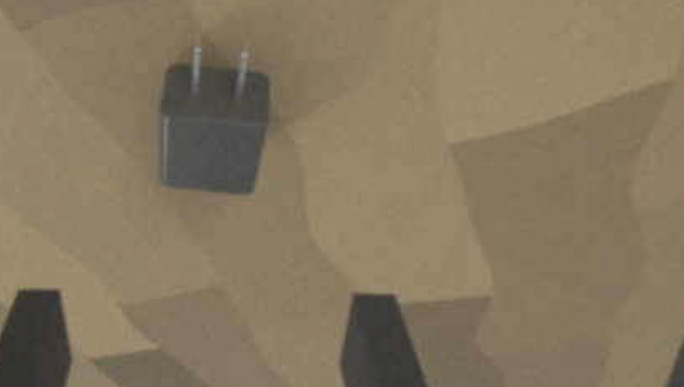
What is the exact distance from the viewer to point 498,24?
17.9 centimetres

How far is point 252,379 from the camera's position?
1.194 ft

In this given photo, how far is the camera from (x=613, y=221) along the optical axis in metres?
0.255

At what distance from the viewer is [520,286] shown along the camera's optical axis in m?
0.290

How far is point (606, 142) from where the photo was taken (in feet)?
0.721

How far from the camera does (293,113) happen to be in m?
0.198

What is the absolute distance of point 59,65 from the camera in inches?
6.83

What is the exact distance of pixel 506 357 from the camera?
348 mm

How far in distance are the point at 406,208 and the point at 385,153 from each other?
33mm

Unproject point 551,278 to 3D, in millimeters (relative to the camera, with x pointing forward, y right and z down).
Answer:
(285, 87, 37)

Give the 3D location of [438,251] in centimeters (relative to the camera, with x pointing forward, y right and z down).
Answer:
(26.5, 3.8, 2.4)

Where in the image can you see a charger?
(213, 127)
